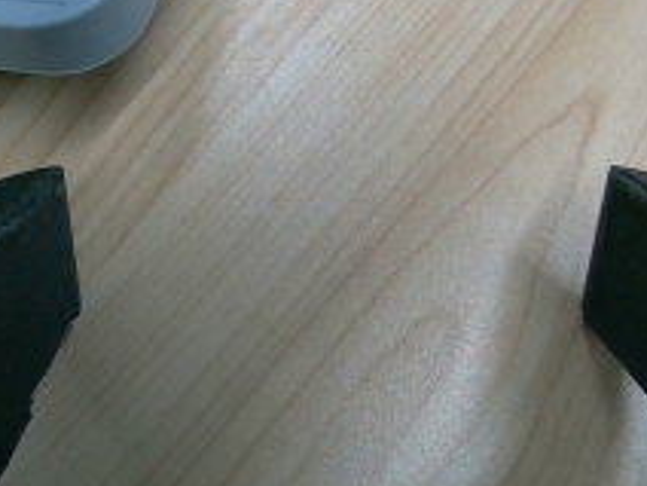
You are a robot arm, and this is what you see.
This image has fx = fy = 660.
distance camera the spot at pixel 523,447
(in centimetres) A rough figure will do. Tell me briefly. The camera is separated from the spot at pixel 523,447 by 10 cm.
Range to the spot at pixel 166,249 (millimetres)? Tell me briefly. The camera sees the spot at pixel 166,249 at a depth of 106 mm.
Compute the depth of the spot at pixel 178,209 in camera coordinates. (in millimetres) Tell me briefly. Seen from the camera, the spot at pixel 178,209 lies at a depth of 109 mm.
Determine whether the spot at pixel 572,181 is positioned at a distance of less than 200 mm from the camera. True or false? true
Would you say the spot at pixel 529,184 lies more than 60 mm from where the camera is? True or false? true
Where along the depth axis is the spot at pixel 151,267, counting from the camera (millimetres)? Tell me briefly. The spot at pixel 151,267 appears at a camera distance of 104 mm.
